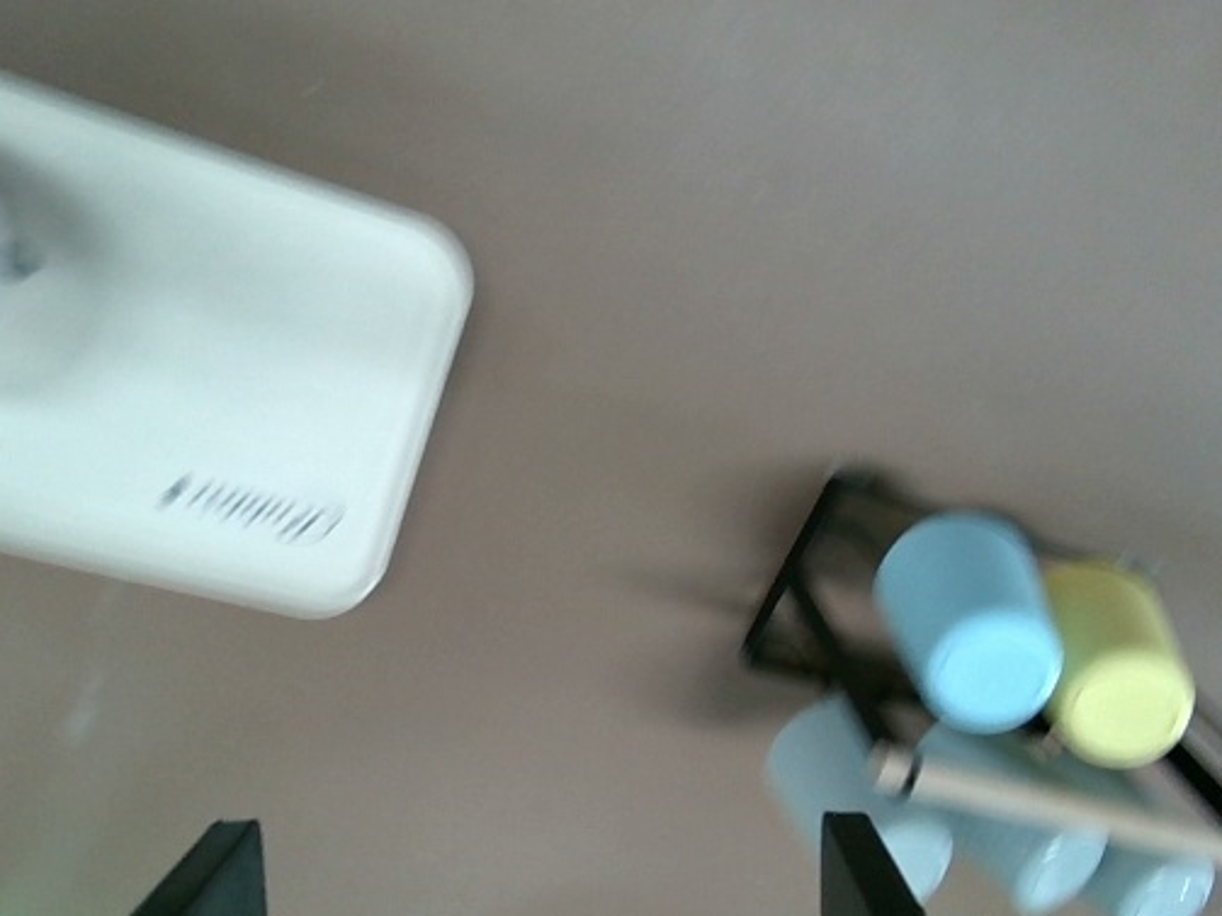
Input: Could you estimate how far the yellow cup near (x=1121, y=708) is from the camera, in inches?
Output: 16.5 inches
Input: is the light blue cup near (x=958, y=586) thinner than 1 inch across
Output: no
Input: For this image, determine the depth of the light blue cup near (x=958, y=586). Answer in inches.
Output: 16.0 inches
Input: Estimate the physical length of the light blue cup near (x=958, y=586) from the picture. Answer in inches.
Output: 3.9 inches
